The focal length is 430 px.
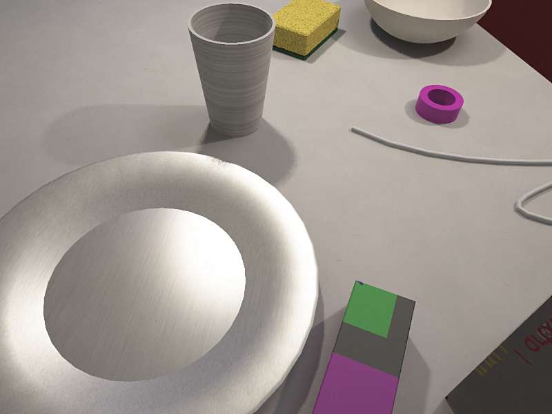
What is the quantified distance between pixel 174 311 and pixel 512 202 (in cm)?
33.0

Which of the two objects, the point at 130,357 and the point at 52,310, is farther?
the point at 52,310

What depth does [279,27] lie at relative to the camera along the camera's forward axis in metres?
0.558

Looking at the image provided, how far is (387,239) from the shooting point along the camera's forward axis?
383mm

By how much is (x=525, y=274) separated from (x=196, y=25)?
37.0cm

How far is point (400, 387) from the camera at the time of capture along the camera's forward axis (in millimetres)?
300

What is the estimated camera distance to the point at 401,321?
0.291 meters

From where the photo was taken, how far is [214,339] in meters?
0.313

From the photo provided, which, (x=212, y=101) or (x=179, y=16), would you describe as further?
(x=179, y=16)

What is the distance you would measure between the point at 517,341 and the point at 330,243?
7.10 inches

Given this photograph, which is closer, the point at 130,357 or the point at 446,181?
the point at 130,357

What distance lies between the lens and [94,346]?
0.306 metres

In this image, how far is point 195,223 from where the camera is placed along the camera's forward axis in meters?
0.381

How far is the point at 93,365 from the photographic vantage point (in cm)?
29.8

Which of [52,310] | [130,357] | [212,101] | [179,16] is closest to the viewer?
[130,357]

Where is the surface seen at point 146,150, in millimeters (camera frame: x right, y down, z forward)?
(-134, -59, 447)

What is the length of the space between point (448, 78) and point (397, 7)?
0.588ft

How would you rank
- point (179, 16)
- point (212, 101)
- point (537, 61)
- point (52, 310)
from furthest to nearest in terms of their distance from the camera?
point (537, 61)
point (179, 16)
point (212, 101)
point (52, 310)

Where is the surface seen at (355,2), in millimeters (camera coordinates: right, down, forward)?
(126, -327, 691)

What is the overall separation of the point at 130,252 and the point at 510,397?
0.286 m

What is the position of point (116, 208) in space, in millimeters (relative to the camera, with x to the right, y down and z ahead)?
(-143, 1, 387)

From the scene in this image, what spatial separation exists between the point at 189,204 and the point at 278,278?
113mm

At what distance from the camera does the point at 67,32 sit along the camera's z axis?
59.7 centimetres
